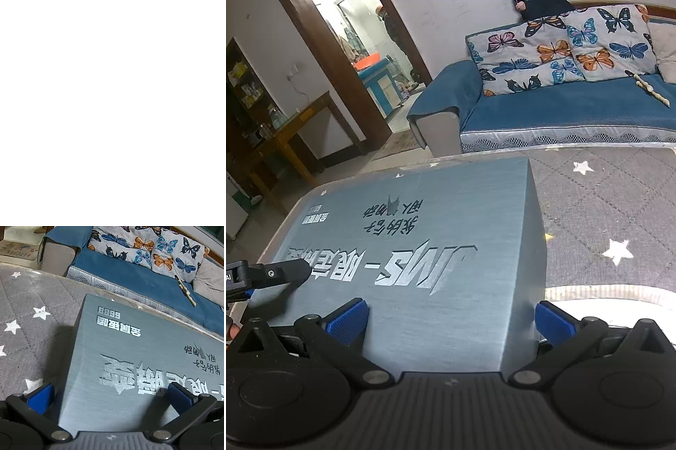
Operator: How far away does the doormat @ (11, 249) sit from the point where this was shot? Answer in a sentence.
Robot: The camera's distance to the doormat @ (11, 249) comes out to 153.8 cm.
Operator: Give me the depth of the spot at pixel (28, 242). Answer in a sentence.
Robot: From the viewpoint of this photo, the spot at pixel (28, 242) is 174.8 cm away.
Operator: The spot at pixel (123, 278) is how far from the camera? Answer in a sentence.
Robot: Seen from the camera, the spot at pixel (123, 278) lies at a depth of 112.5 cm.
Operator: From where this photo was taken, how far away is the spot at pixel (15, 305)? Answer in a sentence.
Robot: The spot at pixel (15, 305) is at a depth of 23.7 cm.
